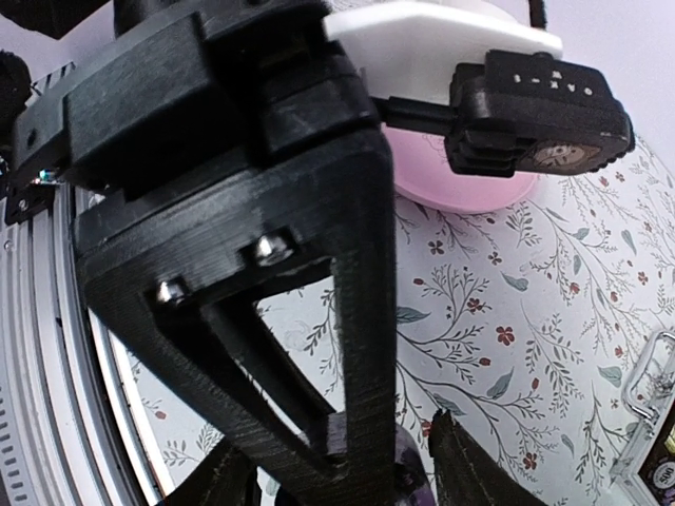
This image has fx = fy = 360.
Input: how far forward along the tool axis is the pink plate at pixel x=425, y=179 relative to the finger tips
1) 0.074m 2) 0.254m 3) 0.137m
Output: 2
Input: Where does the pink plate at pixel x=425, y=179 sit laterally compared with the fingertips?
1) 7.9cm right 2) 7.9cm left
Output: 1
